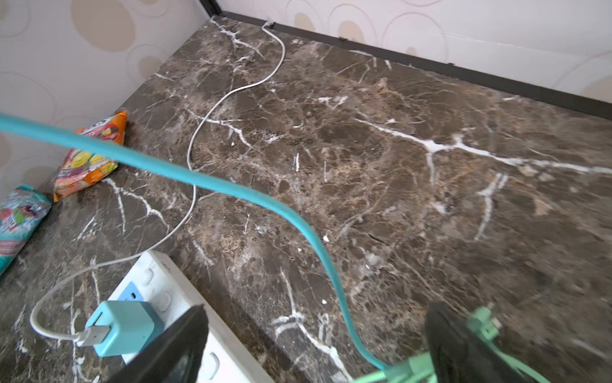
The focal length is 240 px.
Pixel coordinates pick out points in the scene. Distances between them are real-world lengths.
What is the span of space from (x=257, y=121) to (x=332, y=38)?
0.652 feet

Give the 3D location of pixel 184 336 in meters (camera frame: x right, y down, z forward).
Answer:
(-0.042, 0.047, 0.085)

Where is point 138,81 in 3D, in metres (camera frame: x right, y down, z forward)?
(-0.417, -0.259, 0.596)

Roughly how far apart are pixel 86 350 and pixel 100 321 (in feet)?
0.472

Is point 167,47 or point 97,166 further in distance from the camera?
point 167,47

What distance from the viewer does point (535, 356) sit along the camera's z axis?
164 millimetres

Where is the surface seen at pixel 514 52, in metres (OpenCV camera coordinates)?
(0.240, -0.150, 0.254)

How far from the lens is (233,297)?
263mm

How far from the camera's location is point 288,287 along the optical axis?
246 millimetres

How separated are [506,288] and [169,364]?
230mm

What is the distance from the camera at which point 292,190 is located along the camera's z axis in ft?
0.956

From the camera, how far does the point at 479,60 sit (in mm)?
283

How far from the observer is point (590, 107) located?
219 mm

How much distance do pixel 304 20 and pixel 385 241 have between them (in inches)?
16.46

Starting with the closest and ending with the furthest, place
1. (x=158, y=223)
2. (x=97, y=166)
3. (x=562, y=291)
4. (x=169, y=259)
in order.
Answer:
(x=562, y=291) < (x=169, y=259) < (x=158, y=223) < (x=97, y=166)

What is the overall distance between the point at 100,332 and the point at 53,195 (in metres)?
0.433

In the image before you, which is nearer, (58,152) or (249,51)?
(249,51)

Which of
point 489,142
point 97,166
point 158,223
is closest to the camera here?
point 489,142

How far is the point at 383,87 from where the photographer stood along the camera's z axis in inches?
12.10

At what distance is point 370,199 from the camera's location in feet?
0.830

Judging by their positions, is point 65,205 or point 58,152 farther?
point 58,152

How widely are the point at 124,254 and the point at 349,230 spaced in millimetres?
318

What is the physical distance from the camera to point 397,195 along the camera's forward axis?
24.4cm
